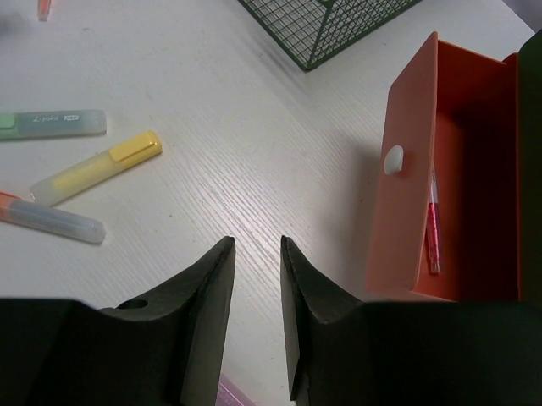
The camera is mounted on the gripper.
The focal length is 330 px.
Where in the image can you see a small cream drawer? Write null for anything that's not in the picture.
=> null
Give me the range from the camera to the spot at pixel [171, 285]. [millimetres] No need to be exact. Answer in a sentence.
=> The spot at pixel [171, 285] sits 90 mm from the camera.
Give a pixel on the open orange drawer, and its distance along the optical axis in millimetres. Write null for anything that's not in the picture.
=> [449, 178], 275 mm
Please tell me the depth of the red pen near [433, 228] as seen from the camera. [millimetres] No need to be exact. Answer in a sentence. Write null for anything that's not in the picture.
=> Measured from the camera, the red pen near [433, 228] is 255 mm away.
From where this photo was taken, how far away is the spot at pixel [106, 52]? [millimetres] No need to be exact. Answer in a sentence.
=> The camera is separated from the spot at pixel [106, 52] by 344 mm.
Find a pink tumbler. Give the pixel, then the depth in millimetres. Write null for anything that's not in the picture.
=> null
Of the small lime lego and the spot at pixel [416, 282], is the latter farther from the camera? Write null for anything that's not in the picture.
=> null
